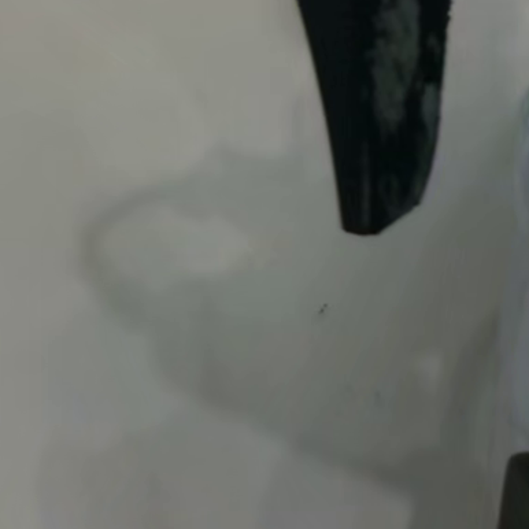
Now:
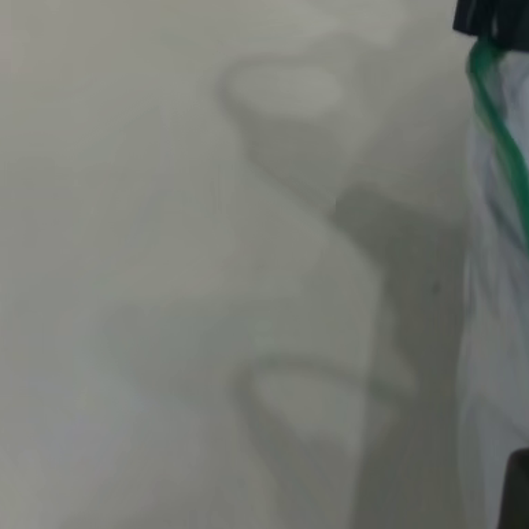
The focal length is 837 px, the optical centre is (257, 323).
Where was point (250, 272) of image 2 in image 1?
[109, 341]
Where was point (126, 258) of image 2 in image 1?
out of view
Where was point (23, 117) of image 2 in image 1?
out of view
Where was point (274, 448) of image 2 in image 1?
out of view
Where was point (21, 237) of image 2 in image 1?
out of view
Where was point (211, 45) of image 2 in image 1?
[24, 48]
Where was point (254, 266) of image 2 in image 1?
[113, 332]
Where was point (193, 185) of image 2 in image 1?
[28, 240]
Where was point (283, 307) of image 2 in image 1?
[154, 380]
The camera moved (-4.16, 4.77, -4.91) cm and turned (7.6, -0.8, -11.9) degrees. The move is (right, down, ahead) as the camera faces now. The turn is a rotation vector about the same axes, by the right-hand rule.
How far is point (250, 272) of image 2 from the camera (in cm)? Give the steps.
In image 1: (109, 341)
Lens distortion: small
Corrected for the turn = (109, 341) rotated by (-7.6, 0.8, 11.9) degrees = (108, 422)
Shift in y = 422 - 272 = 150 px
Pixels from centre = 422 - 323 = 99 px
Depth = (focal length * move down - pixels from centre * move ahead) / shift = (837 * 4.77 - 99 * (-4.91)) / 150 = (3992.49 - (-486.09)) / 150 = 4478.58 / 150 = 29.9 cm
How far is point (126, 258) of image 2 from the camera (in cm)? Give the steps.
In image 1: out of view, so can't triangulate
Estimated depth ~ 30.0 cm
